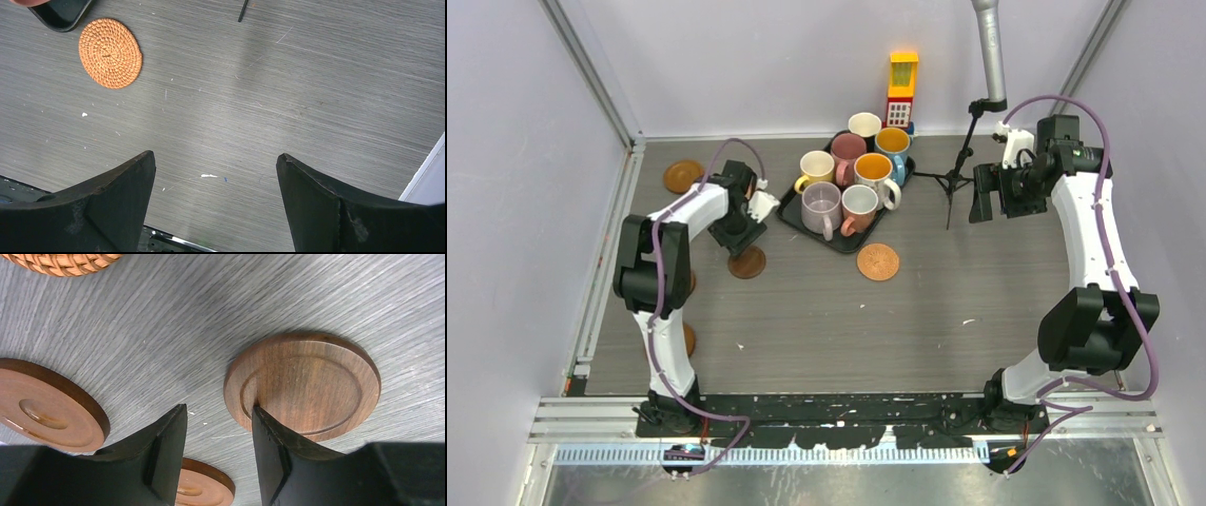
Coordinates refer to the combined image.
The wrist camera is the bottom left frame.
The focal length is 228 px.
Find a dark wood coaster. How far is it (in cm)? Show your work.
Pixel: (310, 382)
Opposite edges: (226, 372), (379, 396)
Apparent size = √((379 − 226)² + (396 − 372)²) = 155 px
Physical size ≈ 8.6 cm
Distance = focal length × physical size / apparent size = 228 × 8.6 / 155 = 12.7 cm
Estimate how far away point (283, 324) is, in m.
0.11
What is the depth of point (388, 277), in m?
0.09
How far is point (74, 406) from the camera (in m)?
0.18
